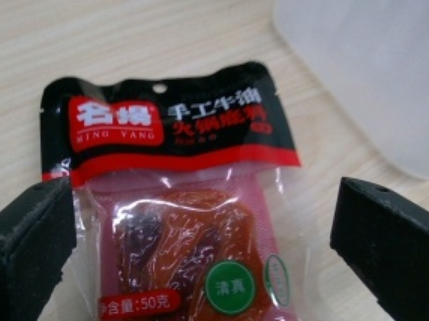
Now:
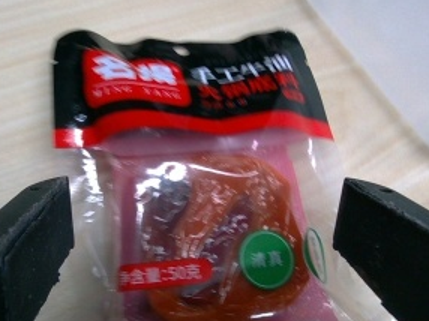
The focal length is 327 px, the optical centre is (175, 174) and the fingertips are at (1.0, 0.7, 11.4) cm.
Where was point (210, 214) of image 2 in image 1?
[180, 247]
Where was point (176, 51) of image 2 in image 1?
[154, 89]
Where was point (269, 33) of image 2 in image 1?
[240, 65]
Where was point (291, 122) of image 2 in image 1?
[258, 154]
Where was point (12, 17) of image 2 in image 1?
[7, 67]
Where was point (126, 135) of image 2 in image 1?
[105, 176]
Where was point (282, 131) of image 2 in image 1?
[250, 163]
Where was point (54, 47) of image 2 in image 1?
[42, 95]
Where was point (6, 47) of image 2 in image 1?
[2, 96]
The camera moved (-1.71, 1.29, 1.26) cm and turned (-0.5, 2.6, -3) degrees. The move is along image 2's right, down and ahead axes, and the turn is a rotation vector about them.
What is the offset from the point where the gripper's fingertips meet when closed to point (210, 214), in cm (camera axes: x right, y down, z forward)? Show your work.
Same point in image 1: (180, 247)
Lens distortion: small
With the camera's turn undone = (180, 247) rotated by (0.5, -2.6, 3) degrees = (161, 244)
Parallax in x = 161 − 210 = -49 px
Pixels from centre = 161 − 175 = -14 px
Depth = (focal length × move right − pixels from centre × move ahead) / parallax = (327 × (-1.71) − (-14) × 1.26) / (-49) = (-559.17 − (-17.64)) / (-49) = -541.53 / (-49) = 11.1 cm
Right of the camera = (x − centre x) × depth / focal length = (210 − 175) × 11.1 / 327 = 1.2 cm
Down from the camera = (y − centre y) × depth / focal length = (214 − 174) × 11.1 / 327 = 1.4 cm
From the fingertips = (right, down, depth) − fingertips = (1.2, 1.4, 11.1) − (1.0, 0.7, 11.4) = (0.2, 0.7, -0.3) cm
Between the fingers? yes
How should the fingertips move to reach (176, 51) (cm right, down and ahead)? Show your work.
Same point in image 1: (154, 89)
Lens distortion: small
With the camera's turn undone = (154, 89) rotated by (0.5, -2.6, 3) degrees = (144, 84)
Parallax in y = 84 − 51 = 33 px
Pixels from centre = 84 − 174 = -90 px
Depth = (focal length × move down − pixels from centre × move ahead) / parallax = (327 × 1.29 − (-90) × 1.26) / 33 = (421.83 − (-113.4)) / 33 = 535.23 / 33 = 16.2 cm
Right of the camera = (x − centre x) × depth / focal length = (176 − 175) × 16.2 / 327 = 0.0 cm
Down from the camera = (y − centre y) × depth / focal length = (51 − 174) × 16.2 / 327 = -6.1 cm
From the fingertips = (right, down, depth) − fingertips = (0.0, -6.1, 16.2) − (1.0, 0.7, 11.4) = (-1.0, -6.8, 4.8) cm
Between the fingers? no
